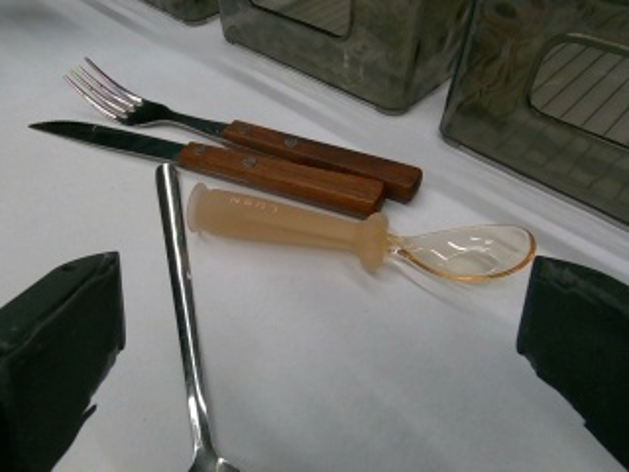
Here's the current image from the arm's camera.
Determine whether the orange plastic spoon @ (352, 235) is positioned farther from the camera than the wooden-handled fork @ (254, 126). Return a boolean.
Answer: False
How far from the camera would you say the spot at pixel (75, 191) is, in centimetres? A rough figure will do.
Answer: Approximately 19cm
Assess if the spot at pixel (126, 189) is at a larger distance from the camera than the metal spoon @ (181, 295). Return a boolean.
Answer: True
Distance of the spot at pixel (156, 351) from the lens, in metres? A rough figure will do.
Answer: Approximately 0.14m
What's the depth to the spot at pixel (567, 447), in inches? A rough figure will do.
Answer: Approximately 5in
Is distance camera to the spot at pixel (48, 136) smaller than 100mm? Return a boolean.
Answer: False
